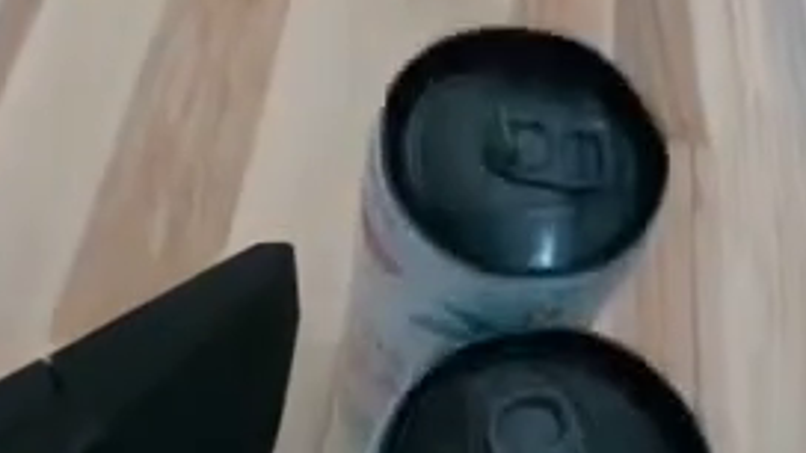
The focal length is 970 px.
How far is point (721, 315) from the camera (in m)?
0.340
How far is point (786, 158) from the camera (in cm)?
38.1
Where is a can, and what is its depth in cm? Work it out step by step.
Position in the image: (517, 152)
Edges: (362, 221), (636, 255)
Size in the image = sqrt((636 - 362)^2 + (255 - 221)^2) = 276 px
Physical size: about 5.1 cm
Depth = focal length * physical size / size in the image = 970 * 5.1 / 276 = 17.9 cm
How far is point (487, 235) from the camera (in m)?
0.169
